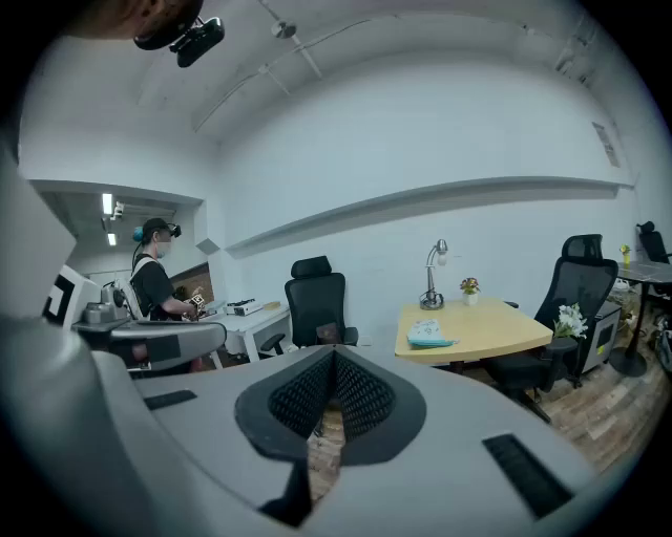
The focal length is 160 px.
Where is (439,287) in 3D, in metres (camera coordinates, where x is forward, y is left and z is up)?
(1.062, -0.796, -0.160)

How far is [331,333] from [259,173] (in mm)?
1686

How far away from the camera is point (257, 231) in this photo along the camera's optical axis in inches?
58.06

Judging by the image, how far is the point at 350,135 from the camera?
42.03 inches

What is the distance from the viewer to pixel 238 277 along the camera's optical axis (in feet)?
6.11

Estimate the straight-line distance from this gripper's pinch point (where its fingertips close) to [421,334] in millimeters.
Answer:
526

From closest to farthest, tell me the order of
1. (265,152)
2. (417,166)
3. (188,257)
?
(417,166), (265,152), (188,257)

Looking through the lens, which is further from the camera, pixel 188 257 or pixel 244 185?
pixel 188 257

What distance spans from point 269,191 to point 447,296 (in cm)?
180.7

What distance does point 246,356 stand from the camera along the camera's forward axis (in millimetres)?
1708

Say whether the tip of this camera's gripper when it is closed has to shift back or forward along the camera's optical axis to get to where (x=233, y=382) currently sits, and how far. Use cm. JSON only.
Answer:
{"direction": "back", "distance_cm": 5.6}

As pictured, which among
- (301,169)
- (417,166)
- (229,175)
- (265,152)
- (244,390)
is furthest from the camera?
(229,175)

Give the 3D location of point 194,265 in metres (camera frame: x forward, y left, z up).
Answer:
(2.189, 2.363, 0.014)

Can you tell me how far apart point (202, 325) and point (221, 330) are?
0.061ft

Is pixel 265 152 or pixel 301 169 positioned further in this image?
pixel 265 152

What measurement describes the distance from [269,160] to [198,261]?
6.497 feet

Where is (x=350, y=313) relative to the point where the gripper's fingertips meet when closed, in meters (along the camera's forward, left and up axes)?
(1.243, -0.150, -0.353)

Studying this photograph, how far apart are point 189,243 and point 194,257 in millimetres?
334

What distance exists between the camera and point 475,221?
0.92m

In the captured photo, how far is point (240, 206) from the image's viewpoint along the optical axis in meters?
1.56

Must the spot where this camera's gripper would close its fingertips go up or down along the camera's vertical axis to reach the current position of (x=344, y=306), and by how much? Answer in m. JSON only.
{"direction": "down", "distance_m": 0.299}

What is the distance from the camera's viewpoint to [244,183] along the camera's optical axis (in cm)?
152.9

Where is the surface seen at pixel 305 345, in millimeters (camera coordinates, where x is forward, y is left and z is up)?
(1225, 239, -656)

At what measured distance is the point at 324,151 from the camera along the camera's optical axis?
1.16 metres

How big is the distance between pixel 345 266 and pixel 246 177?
149.1cm

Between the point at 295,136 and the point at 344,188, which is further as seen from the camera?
the point at 295,136

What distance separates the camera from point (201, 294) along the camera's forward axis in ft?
7.38
